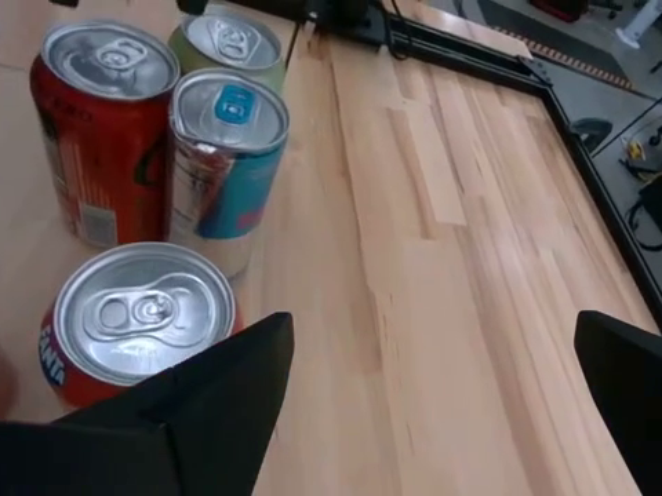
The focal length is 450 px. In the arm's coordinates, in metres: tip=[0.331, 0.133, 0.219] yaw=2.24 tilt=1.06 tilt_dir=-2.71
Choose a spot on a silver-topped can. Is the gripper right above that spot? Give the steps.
Silver-topped can: at (142, 310)
Spot straight below the gripper: (268, 486)
Error right in the image ≈ -0.076 m
Error up in the image ≈ 0.023 m
Image right, in the arm's axes = (cos(yaw), sin(yaw)) = (cos(2.24), sin(2.24)) = (-0.620, 0.784)
Image up, in the arm's axes = (-sin(yaw), cos(yaw)) = (-0.784, -0.620)
Move = error right × image right + error up × image up = -0.076 × (-0.620, 0.784) + 0.023 × (-0.784, -0.620) = (0.029, -0.074) m
Goal = tip + move = (0.331, 0.133) + (0.029, -0.074) = (0.360, 0.059) m
Distance to move = √(0.029² + (-0.074)²) = 0.079 m
Lined up (within 0.02 m)? 0.079 ≥ 0.02, so no
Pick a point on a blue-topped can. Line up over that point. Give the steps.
Blue-topped can: at (228, 115)
Spot straight below the gripper: (268, 486)
Error right in the image ≈ -0.071 m
Error up in the image ≈ 0.120 m
Image right, in the arm's axes = (cos(yaw), sin(yaw)) = (cos(2.24), sin(2.24)) = (-0.620, 0.784)
Image up, in the arm's axes = (-sin(yaw), cos(yaw)) = (-0.784, -0.620)
Move = error right × image right + error up × image up = -0.071 × (-0.620, 0.784) + 0.120 × (-0.784, -0.620) = (-0.050, -0.130) m
Goal = tip + move = (0.331, 0.133) + (-0.050, -0.130) = (0.281, 0.003) m
Distance to move = √((-0.050)² + (-0.130)²) = 0.139 m
Lined up already (within 0.02 m)? 0.139 ≥ 0.02, so no
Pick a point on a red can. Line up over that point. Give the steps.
Red can: at (105, 70)
Spot straight below the gripper: (268, 486)
Error right in the image ≈ -0.127 m
Error up in the image ≈ 0.134 m
Image right, in the arm's axes = (cos(yaw), sin(yaw)) = (cos(2.24), sin(2.24)) = (-0.620, 0.784)
Image up, in the arm's axes = (-sin(yaw), cos(yaw)) = (-0.784, -0.620)
Move = error right × image right + error up × image up = -0.127 × (-0.620, 0.784) + 0.134 × (-0.784, -0.620) = (-0.026, -0.183) m
Goal = tip + move = (0.331, 0.133) + (-0.026, -0.183) = (0.305, -0.050) m
Distance to move = √((-0.026)² + (-0.183)²) = 0.185 m
Lined up already (within 0.02 m)? 0.185 ≥ 0.02, so no
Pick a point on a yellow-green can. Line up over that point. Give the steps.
Yellow-green can: at (218, 39)
Spot straight below the gripper: (268, 486)
Error right in the image ≈ -0.090 m
Error up in the image ≈ 0.187 m
Image right, in the arm's axes = (cos(yaw), sin(yaw)) = (cos(2.24), sin(2.24)) = (-0.620, 0.784)
Image up, in the arm's axes = (-sin(yaw), cos(yaw)) = (-0.784, -0.620)
Move = error right × image right + error up × image up = -0.090 × (-0.620, 0.784) + 0.187 × (-0.784, -0.620) = (-0.091, -0.186) m
Goal = tip + move = (0.331, 0.133) + (-0.091, -0.186) = (0.240, -0.053) m
Distance to move = √((-0.091)² + (-0.186)²) = 0.207 m
Lined up already (within 0.02 m)? 0.207 ≥ 0.02, so no
